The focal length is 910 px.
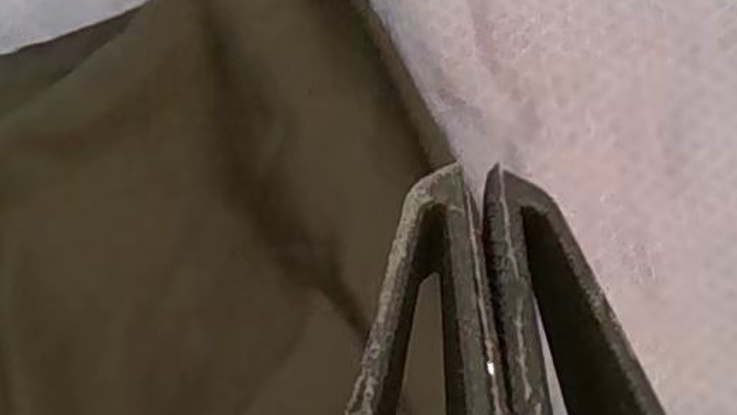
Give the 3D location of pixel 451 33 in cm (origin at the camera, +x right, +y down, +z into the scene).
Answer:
(3.7, -7.6, 39.5)

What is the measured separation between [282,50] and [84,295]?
0.438 ft

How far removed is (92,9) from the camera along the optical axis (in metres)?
0.431

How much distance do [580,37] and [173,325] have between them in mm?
210

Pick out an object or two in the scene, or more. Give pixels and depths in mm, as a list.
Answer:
- garment (57,289): 381 mm

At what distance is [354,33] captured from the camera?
0.357m

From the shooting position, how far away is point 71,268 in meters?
0.380

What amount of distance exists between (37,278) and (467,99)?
19.6 cm

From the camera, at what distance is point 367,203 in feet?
1.128

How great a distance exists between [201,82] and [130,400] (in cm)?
13.6

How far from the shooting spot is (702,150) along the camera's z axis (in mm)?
372

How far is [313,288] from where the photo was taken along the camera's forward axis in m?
0.362

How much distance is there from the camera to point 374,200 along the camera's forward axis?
1.127ft

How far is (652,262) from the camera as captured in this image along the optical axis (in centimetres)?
37.4

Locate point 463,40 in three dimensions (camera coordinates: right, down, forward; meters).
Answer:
(0.041, -0.072, 0.394)
